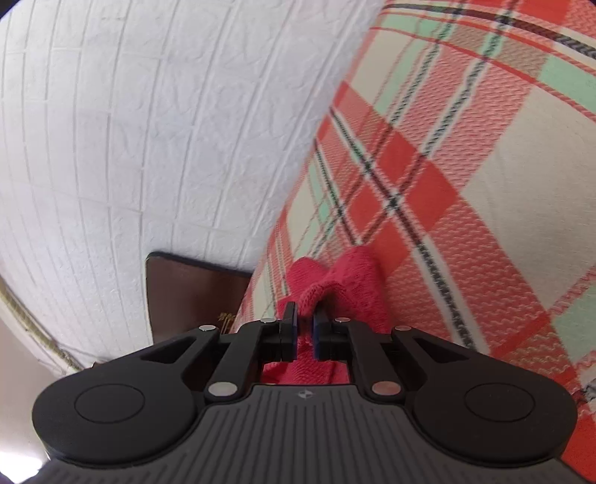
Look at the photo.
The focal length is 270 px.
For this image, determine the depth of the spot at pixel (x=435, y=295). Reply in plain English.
It's roughly 140 millimeters from the lens.
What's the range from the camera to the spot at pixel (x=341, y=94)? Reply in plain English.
Its depth is about 298 millimeters.
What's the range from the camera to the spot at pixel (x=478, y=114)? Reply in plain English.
I'd say 123 millimeters.
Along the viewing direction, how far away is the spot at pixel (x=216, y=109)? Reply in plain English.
About 368 millimeters.
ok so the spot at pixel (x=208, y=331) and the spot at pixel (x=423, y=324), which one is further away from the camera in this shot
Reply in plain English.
The spot at pixel (x=423, y=324), by depth.
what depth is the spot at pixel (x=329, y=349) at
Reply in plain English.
Maybe 96 millimeters.
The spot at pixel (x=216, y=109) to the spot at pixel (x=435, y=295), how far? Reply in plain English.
Somewhere around 381 millimeters.
